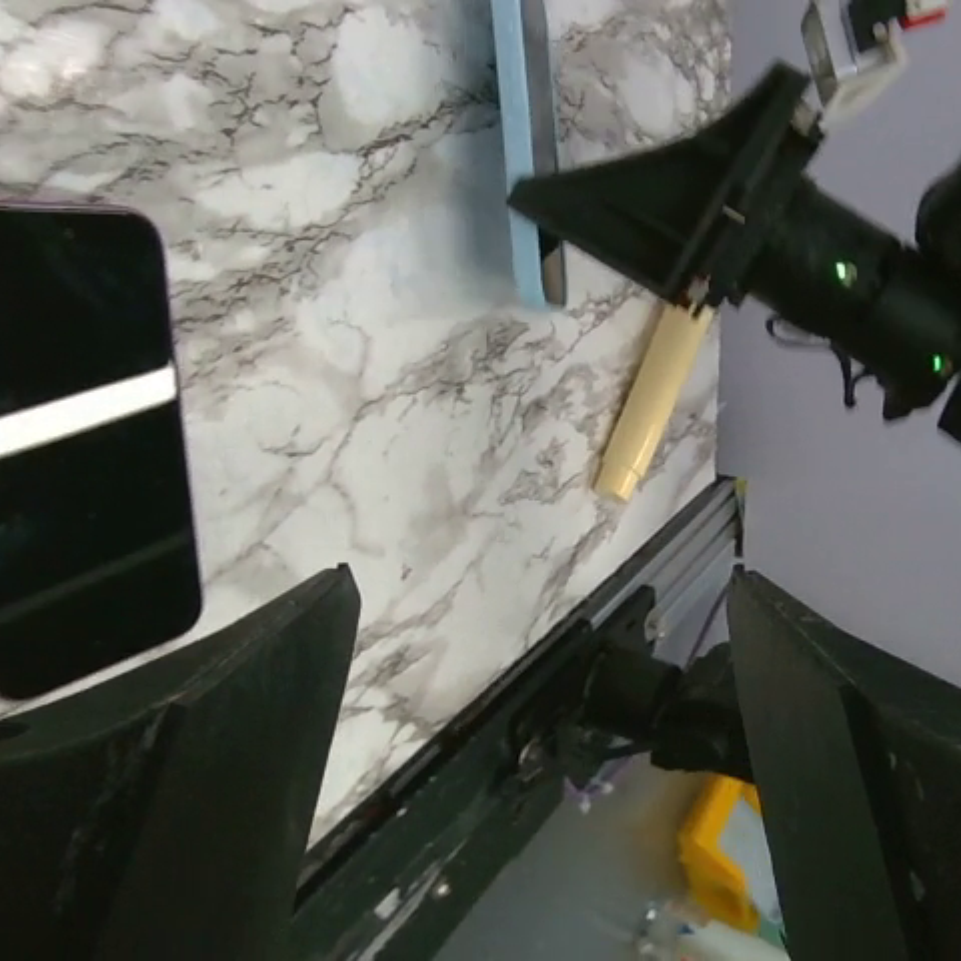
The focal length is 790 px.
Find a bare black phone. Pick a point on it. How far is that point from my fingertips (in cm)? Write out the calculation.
Where the fingertips would meet: at (540, 589), depth ≈ 14.9 cm
Bare black phone: at (55, 405), depth ≈ 23.0 cm
Forward = object depth - fingertip depth = 23.0 - 14.9 = 8.1 cm
Right of the fingertips ≈ -14.7 cm
Down from the fingertips ≈ -4.4 cm
Straight-line distance = √(forward² + right² + down²) = √(8.1² + (-14.7)² + (-4.4)²) = 17.4 cm
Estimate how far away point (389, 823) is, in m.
0.419
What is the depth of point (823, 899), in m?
0.095
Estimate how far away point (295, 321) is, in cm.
30.8
